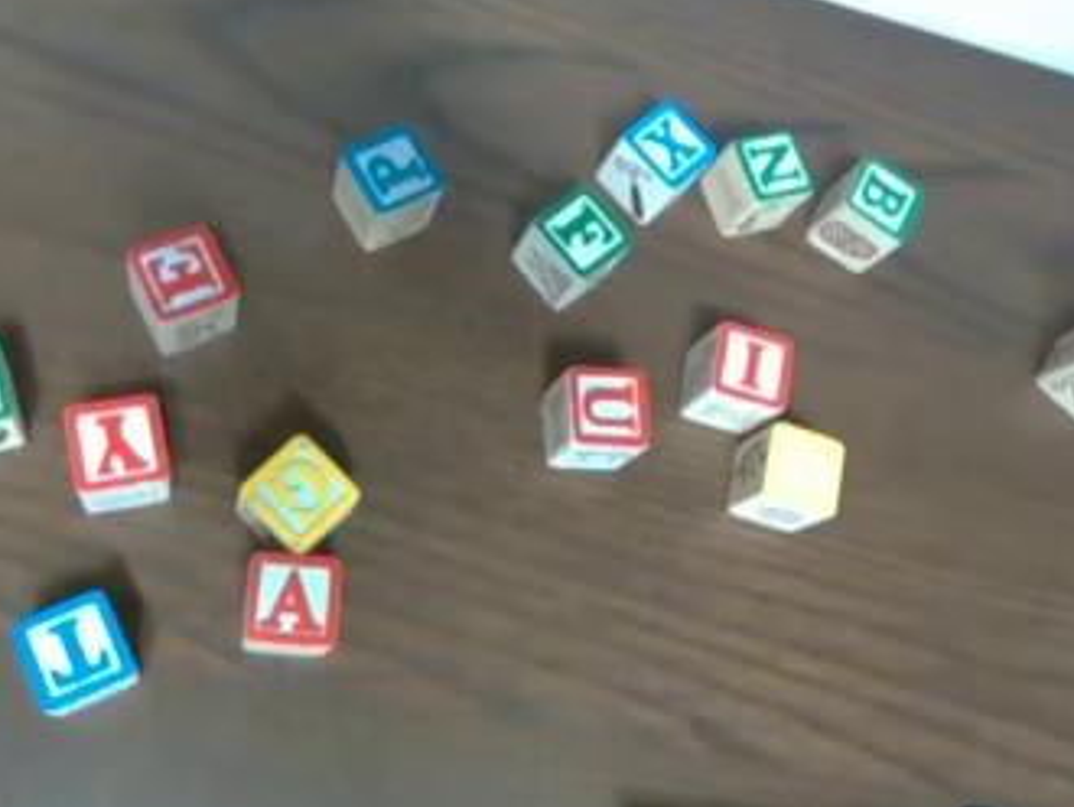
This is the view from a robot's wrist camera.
Looking at a see-through print of this image from behind, is the blue block at (66, 639) to the right or left of the plain yellow-faced cube at (789, 460)? Right.
Shove the blue block at (66, 639) toward the plain yellow-faced cube at (789, 460): does it go right or left in this picture? Right.
A scanner reads this picture one horizontal line at a time, beginning with the top line. Which of the blue block at (66, 639) or the plain yellow-faced cube at (789, 460) does it reach first? The plain yellow-faced cube.
